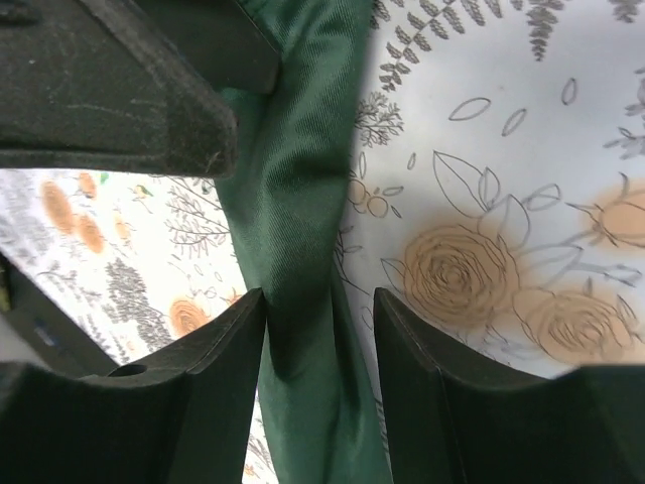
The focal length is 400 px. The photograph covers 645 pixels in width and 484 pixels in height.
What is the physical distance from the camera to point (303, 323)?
151 mm

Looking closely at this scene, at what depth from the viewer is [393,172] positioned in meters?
0.140

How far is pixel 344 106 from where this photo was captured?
0.440 feet

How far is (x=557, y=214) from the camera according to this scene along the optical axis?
0.117 m

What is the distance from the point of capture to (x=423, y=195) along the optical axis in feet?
0.450

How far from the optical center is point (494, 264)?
13.2cm

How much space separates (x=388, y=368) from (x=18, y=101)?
0.339 ft

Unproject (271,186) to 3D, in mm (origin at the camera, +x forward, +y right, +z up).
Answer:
(136, -18, 21)

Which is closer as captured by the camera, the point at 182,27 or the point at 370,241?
the point at 182,27

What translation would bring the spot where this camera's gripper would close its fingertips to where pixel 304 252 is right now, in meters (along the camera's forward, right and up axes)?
(-0.008, -0.005, 0.017)

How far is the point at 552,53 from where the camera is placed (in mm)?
104

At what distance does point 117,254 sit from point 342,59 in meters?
0.211

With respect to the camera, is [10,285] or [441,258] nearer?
[441,258]

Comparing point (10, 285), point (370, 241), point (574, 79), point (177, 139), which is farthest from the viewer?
point (10, 285)

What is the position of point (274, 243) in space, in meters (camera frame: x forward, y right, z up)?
(0.139, -0.017, 0.001)

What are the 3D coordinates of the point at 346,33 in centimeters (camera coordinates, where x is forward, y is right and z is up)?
(12.6, 0.7, 6.8)

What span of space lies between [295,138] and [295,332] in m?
0.071

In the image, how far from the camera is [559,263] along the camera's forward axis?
4.77 inches

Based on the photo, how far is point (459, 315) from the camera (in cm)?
14.6

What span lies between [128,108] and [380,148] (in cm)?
9.2

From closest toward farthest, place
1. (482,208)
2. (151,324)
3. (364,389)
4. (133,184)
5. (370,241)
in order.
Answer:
1. (482,208)
2. (370,241)
3. (364,389)
4. (133,184)
5. (151,324)

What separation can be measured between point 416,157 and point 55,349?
43.2cm

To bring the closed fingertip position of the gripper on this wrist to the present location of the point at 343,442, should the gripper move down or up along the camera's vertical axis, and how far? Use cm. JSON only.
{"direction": "down", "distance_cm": 7.0}

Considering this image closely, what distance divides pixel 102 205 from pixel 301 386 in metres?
0.185

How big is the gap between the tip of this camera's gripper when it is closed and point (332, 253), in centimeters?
1.7

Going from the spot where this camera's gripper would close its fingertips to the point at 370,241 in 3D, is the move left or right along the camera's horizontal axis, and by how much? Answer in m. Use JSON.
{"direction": "right", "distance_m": 0.020}
